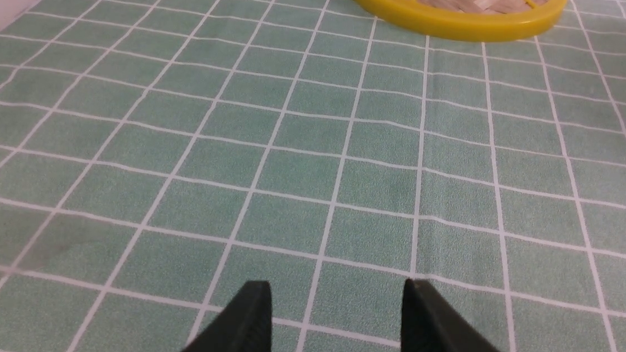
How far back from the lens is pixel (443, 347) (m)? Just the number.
0.084
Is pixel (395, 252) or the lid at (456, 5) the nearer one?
pixel (395, 252)
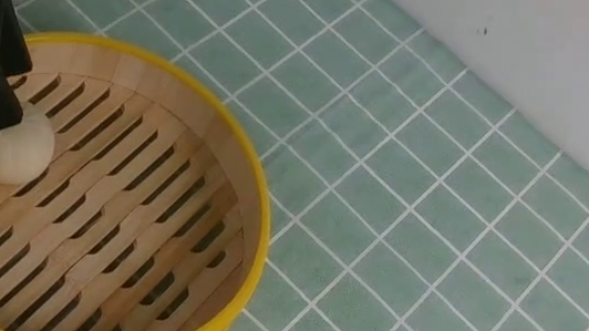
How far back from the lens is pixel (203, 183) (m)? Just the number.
0.643
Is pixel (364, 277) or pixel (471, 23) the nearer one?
pixel (364, 277)
